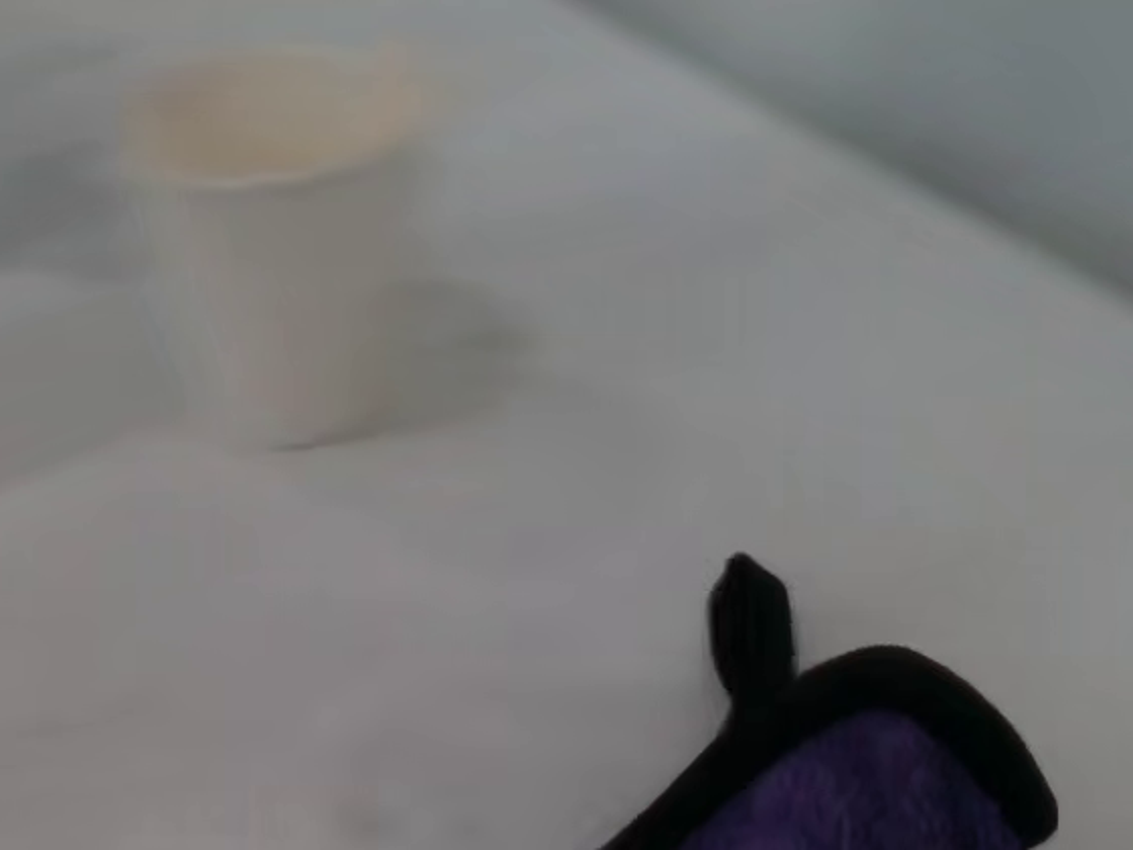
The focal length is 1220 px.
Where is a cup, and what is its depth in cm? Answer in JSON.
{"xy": [278, 233], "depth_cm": 25.5}
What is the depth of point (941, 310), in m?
0.37
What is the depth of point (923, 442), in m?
0.32
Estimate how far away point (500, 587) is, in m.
0.28
